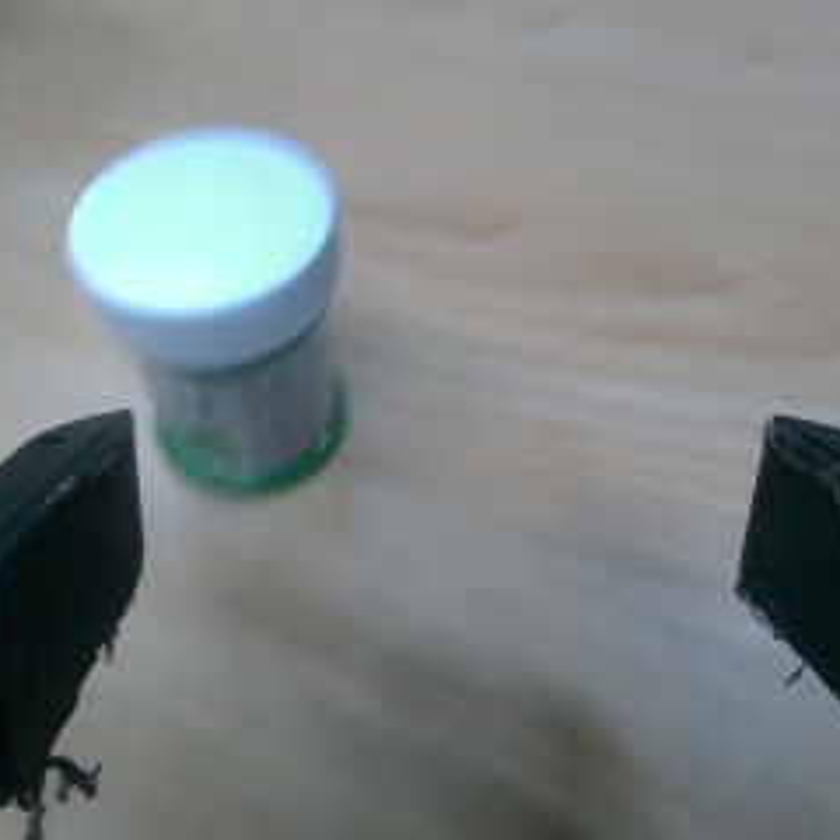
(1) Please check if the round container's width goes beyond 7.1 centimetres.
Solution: no
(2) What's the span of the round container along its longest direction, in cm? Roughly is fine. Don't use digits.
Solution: seven centimetres
